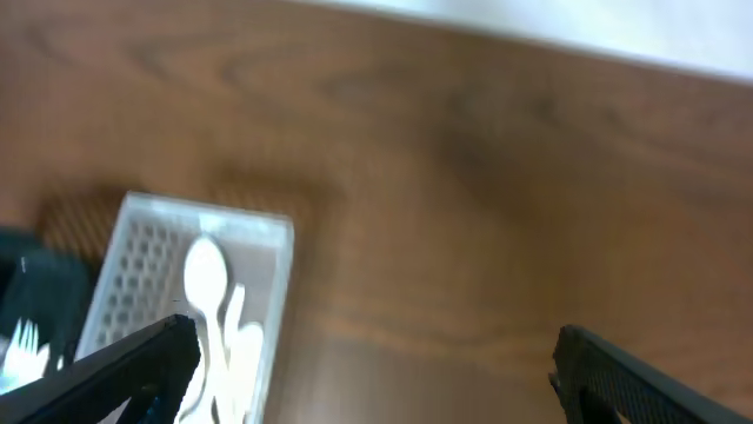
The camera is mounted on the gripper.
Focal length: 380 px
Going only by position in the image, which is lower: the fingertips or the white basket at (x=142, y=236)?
The fingertips are lower in the image.
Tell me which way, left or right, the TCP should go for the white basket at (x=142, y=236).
I'm going with left.
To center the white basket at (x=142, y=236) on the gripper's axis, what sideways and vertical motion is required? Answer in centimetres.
Go 17.9 cm left and 6.9 cm down.
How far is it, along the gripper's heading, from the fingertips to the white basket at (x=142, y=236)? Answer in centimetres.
About 18.5 cm along the axis.
